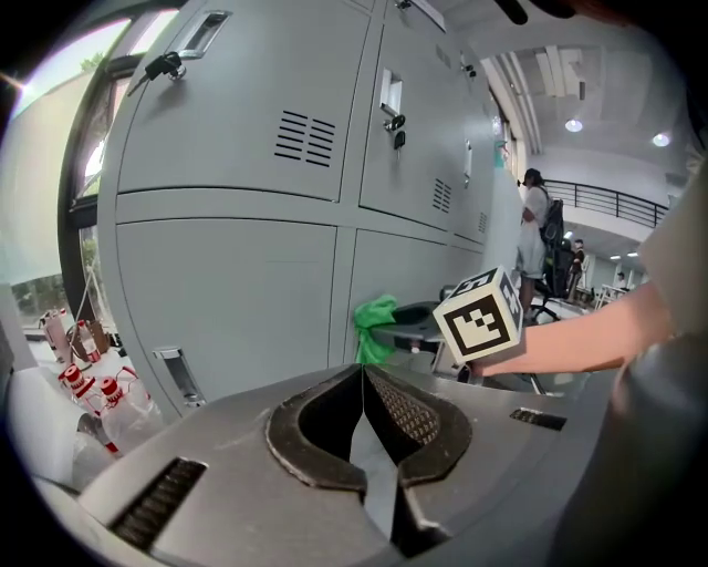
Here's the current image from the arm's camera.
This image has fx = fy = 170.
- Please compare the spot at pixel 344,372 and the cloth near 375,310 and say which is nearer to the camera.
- the spot at pixel 344,372
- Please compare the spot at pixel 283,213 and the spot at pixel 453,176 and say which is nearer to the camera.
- the spot at pixel 283,213
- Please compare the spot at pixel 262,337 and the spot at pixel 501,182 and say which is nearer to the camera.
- the spot at pixel 262,337
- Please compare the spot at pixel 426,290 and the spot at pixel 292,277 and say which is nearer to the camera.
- the spot at pixel 292,277
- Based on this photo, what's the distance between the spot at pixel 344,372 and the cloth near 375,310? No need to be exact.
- 16 cm
